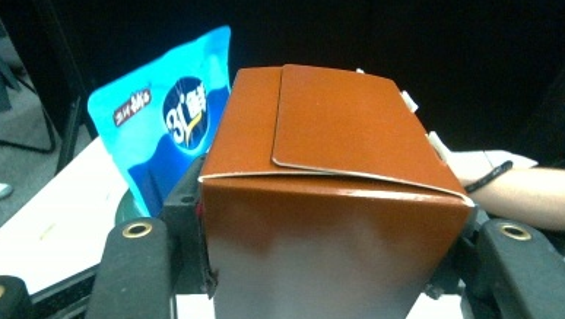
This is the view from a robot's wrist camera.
camera depth of the point at (511, 194): 44.1 cm
camera range to the point at (472, 63): 110.1 cm
the point at (219, 223) depth estimate: 6.9 cm
range to the point at (291, 28): 105.4 cm
